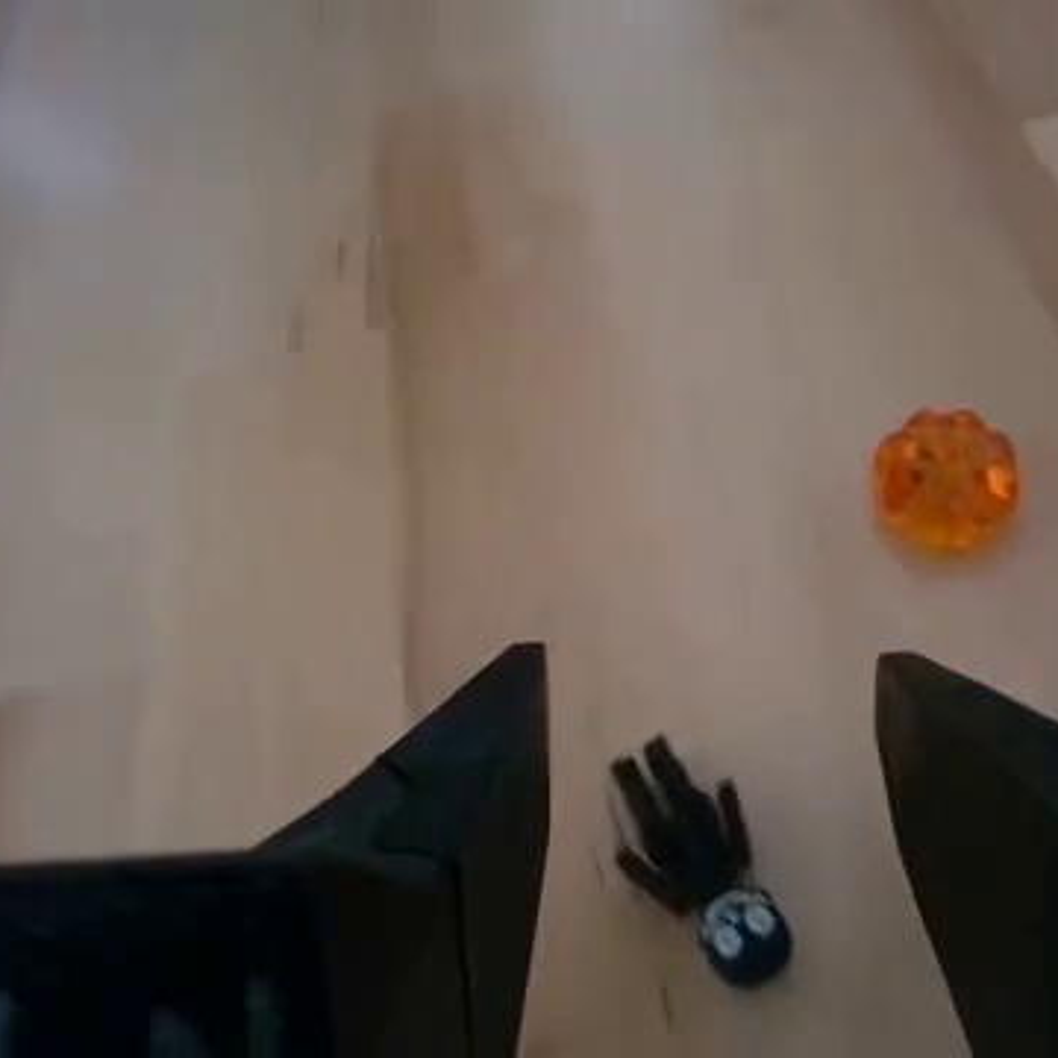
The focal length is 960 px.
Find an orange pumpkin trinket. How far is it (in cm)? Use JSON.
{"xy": [944, 480], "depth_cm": 15.3}
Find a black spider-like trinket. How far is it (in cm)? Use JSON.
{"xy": [697, 865], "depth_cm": 13.0}
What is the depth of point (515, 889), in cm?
8.6
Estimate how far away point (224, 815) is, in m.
0.152
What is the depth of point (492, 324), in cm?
19.7
